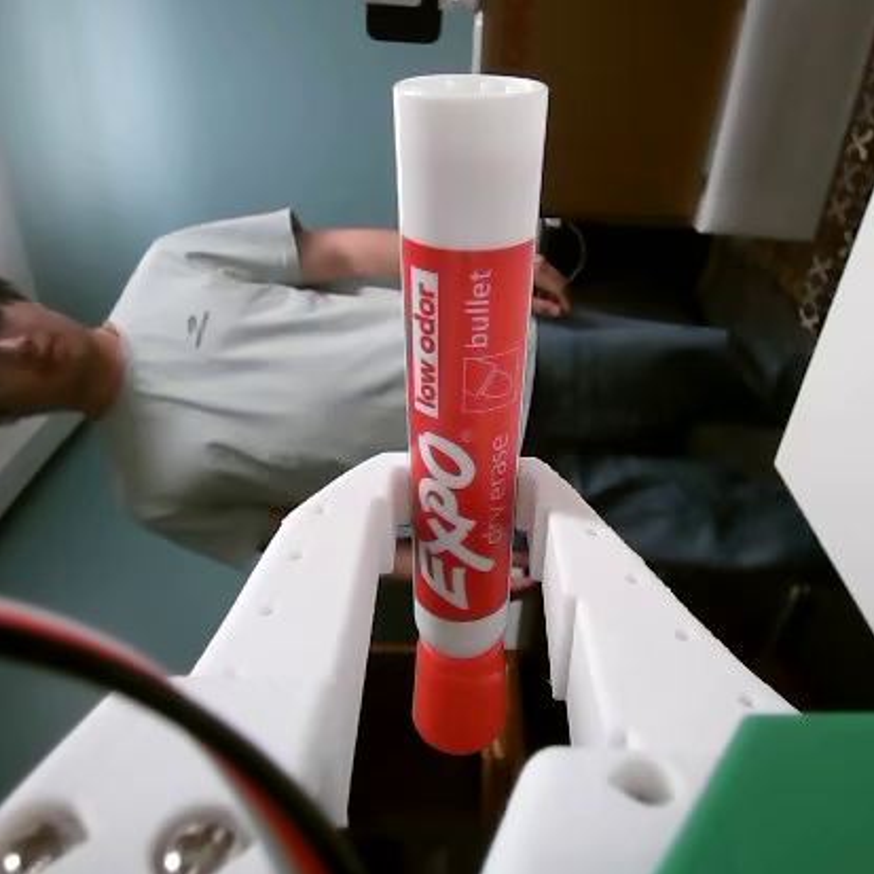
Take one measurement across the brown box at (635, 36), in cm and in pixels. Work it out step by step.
True size ≈ 25.4 cm
Edge pixels: (483, 23), (732, 45)
Apparent size = sqrt((732 - 483)^2 + (45 - 23)^2) = 250 px
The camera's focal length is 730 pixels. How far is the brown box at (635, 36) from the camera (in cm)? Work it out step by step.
Depth = focal length * true size / apparent size = 730 * 25.4 / 250 = 74.2 cm
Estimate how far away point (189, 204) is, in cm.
310.7
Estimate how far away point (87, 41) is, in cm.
278.3
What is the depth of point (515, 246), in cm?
11.6
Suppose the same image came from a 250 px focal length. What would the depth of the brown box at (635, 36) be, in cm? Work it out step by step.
Depth = focal length * true size / apparent size = 250 * 25.4 / 250 = 25.4 cm
